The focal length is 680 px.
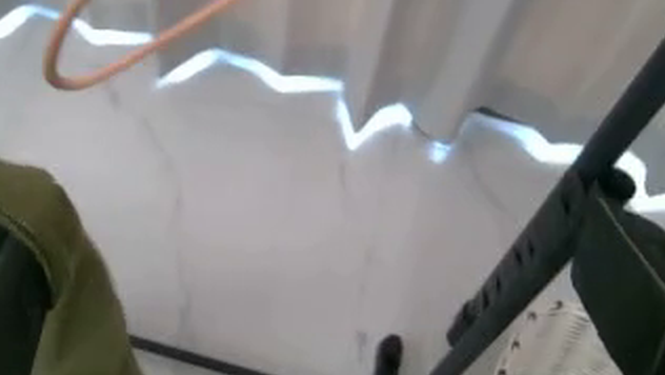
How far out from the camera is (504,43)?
116.2cm

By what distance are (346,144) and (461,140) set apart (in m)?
0.230

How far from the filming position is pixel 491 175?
135.1 centimetres

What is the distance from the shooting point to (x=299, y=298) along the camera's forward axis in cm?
113.7

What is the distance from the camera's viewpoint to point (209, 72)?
1396 millimetres

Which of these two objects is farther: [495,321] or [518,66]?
[518,66]

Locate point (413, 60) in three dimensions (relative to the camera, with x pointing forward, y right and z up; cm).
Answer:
(123.6, 13.7, 22.1)

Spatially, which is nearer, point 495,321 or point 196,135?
point 495,321

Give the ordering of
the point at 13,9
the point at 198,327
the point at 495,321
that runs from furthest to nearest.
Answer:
the point at 13,9, the point at 198,327, the point at 495,321

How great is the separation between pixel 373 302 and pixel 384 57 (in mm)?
419

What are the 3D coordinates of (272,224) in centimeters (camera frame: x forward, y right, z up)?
(121.0, -10.9, -6.6)

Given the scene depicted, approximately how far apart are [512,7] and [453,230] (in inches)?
15.54

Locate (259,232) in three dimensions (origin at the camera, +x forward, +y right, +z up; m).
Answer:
(1.197, -0.131, -0.080)

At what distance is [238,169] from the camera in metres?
1.267

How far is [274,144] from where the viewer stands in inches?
51.61

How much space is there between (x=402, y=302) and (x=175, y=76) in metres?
0.639

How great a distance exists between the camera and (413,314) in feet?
3.787

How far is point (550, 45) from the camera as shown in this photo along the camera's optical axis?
1.190m

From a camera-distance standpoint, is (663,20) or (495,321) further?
(663,20)

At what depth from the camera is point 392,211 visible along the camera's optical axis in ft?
4.149

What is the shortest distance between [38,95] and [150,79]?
217mm

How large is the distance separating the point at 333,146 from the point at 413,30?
0.271 meters

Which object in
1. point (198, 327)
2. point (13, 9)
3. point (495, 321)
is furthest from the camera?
point (13, 9)
